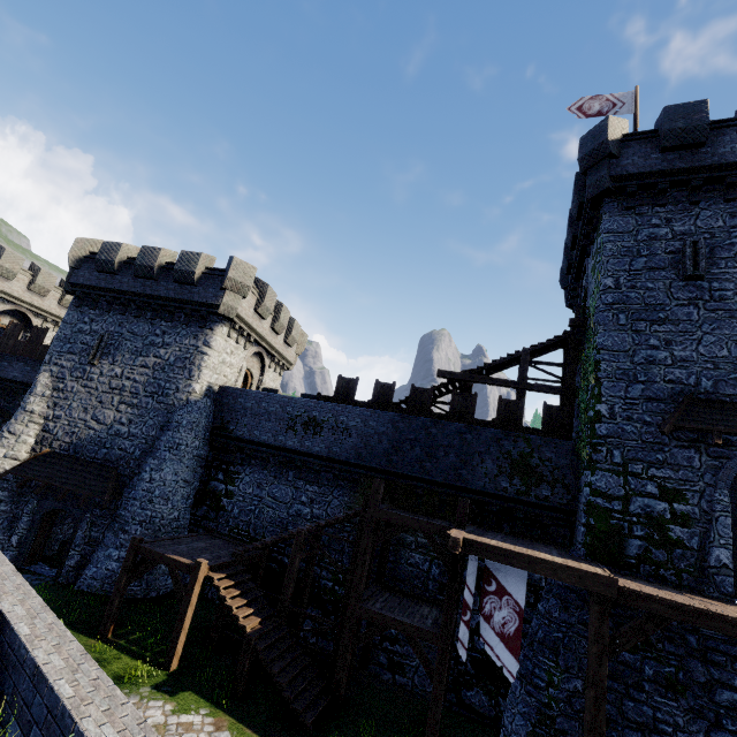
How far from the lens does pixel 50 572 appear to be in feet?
57.3

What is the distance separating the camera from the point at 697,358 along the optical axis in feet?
39.9

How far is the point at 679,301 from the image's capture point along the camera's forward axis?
12.9 metres

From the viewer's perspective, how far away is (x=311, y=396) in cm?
2342

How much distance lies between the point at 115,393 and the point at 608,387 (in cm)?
2266

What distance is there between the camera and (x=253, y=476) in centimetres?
1870

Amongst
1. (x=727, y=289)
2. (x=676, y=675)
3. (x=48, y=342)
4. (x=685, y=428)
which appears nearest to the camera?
(x=676, y=675)

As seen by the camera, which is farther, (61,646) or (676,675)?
(676,675)

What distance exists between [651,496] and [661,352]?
482 centimetres

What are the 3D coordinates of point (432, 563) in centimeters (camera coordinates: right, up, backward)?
(262, -801, -1512)

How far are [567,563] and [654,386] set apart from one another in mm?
6834

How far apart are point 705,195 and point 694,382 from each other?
7353mm

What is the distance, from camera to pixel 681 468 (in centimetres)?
1141

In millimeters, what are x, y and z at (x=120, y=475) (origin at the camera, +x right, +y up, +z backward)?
(-12174, -5226, -18078)

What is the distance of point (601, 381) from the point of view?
1302 cm

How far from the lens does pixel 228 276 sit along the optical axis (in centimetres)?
1942

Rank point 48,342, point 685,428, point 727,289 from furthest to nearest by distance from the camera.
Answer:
point 48,342 → point 727,289 → point 685,428

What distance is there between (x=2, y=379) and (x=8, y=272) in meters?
8.08

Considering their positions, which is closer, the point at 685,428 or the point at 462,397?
the point at 685,428

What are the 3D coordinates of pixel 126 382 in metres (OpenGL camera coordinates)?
(-12.83, -0.76, -19.50)

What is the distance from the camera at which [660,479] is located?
1151cm

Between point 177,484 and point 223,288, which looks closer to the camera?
point 177,484

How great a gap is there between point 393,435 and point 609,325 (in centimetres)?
956
